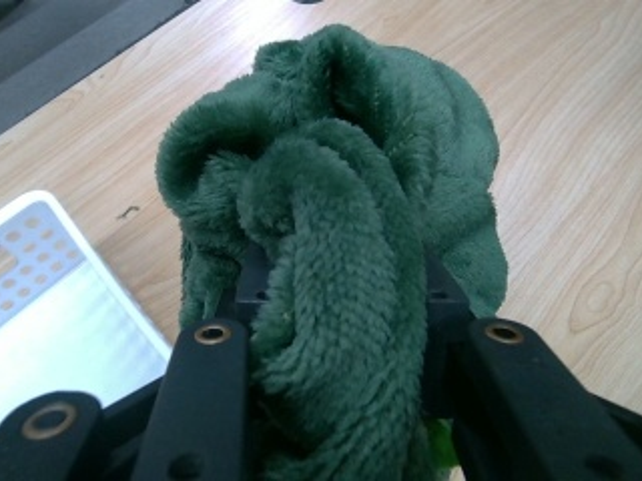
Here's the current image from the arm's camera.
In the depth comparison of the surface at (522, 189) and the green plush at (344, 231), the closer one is the green plush at (344, 231).
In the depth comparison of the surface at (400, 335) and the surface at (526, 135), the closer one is the surface at (400, 335).
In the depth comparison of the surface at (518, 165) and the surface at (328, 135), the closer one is the surface at (328, 135).
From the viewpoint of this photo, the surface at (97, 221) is 34.1 cm away.
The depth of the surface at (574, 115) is 36.2 cm.
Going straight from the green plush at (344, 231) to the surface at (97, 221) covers 32.9 cm.
